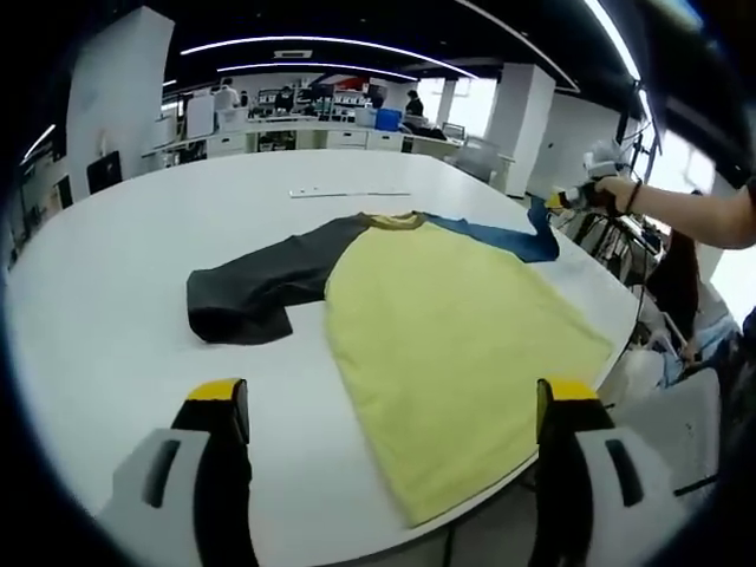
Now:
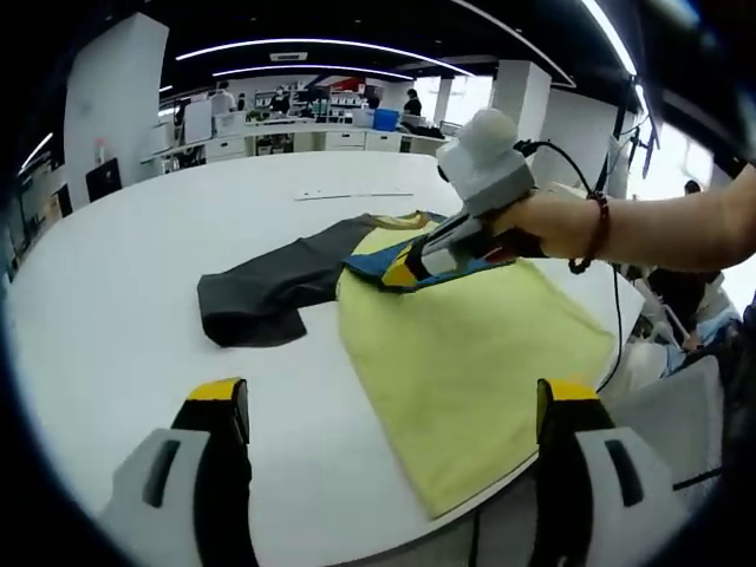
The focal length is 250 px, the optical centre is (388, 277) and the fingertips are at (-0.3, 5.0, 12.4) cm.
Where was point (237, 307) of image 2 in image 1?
[224, 303]
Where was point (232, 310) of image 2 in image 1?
[218, 306]
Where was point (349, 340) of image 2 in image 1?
[335, 341]
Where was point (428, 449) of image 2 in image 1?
[411, 455]
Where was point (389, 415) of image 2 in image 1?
[372, 418]
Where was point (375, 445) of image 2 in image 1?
[355, 450]
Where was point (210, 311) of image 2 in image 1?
[197, 307]
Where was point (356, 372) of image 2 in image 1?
[340, 374]
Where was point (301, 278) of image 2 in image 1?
[291, 276]
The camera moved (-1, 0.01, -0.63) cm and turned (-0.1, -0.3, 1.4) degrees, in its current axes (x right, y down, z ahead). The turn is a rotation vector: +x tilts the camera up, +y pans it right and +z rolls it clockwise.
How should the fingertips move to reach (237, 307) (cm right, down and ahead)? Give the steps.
Same point in image 1: (224, 303)
Lens distortion: too large to triangulate
Depth ≈ 21.4 cm
Right of the camera ≈ -15.0 cm
Down from the camera ≈ 2.9 cm
Offset = (right, down, depth) - fingertips = (-15.0, 2.9, 21.4) - (-0.3, 5.0, 12.4) = (-14.7, -2.1, 9.0) cm
Between the fingers? no
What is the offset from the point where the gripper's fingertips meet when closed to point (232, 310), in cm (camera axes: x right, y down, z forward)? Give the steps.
Same point in image 1: (218, 306)
Lens distortion: too large to triangulate
Depth ≈ 20.7 cm
Right of the camera ≈ -15.3 cm
Down from the camera ≈ 3.1 cm
Offset = (right, down, depth) - fingertips = (-15.3, 3.1, 20.7) - (-0.3, 5.0, 12.4) = (-15.0, -1.9, 8.3) cm
Between the fingers? no
